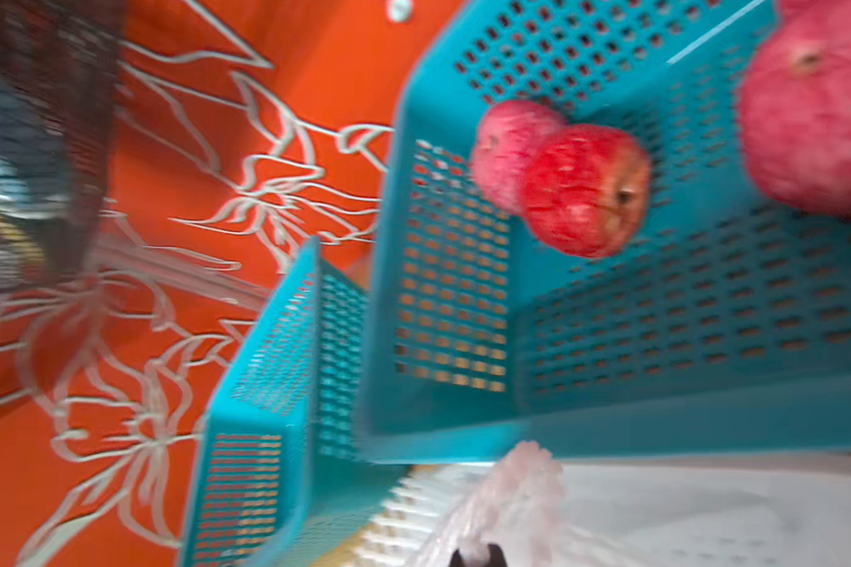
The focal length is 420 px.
The basket seen at (766,328), compared to the bare red apple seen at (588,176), appears on the right side in the image.
In image terms, the vertical direction the basket seen at (766,328) must move to reach the bare red apple is up.
